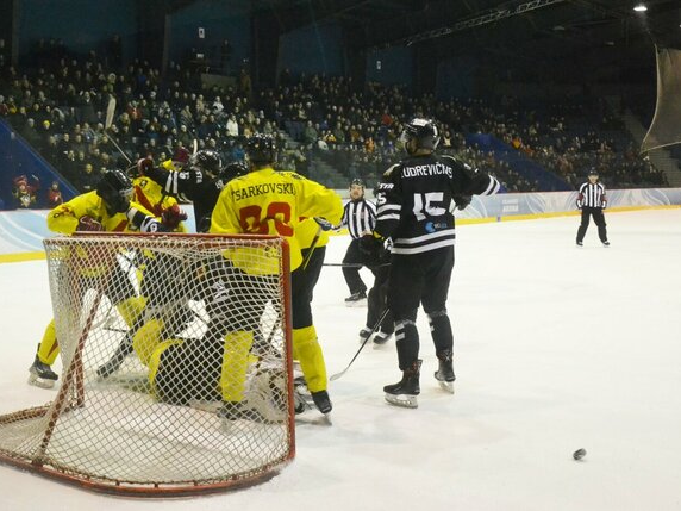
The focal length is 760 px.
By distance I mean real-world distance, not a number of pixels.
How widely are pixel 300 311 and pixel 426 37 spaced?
2256cm

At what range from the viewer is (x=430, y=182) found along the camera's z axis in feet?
12.3

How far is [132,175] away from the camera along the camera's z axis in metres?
4.95

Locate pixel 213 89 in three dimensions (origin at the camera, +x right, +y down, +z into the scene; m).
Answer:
(-3.06, -3.99, 18.24)

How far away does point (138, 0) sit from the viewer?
19.4 meters

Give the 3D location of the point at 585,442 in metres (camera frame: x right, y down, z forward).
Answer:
(1.04, 0.79, 3.23)

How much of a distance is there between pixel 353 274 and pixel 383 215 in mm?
3511

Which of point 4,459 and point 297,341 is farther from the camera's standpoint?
point 297,341

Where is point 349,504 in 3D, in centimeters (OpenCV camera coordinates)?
(3, 84, 256)

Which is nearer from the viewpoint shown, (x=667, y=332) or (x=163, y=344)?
(x=163, y=344)

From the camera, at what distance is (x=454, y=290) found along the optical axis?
7869 millimetres

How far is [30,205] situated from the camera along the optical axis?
1077 cm

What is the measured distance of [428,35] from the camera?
24276mm

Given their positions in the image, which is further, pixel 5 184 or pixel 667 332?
pixel 5 184

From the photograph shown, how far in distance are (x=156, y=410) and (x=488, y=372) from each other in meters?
2.13

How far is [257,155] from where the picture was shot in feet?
11.0

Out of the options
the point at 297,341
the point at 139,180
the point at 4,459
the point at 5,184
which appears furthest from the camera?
the point at 5,184

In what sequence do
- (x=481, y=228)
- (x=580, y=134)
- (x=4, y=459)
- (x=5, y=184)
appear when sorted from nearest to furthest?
(x=4, y=459) < (x=5, y=184) < (x=481, y=228) < (x=580, y=134)

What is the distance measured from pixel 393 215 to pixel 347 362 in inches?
56.8

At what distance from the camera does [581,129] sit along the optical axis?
2880cm

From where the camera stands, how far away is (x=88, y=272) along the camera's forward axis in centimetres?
319

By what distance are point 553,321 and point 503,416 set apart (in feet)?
8.91

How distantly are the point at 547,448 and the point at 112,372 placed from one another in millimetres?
1821
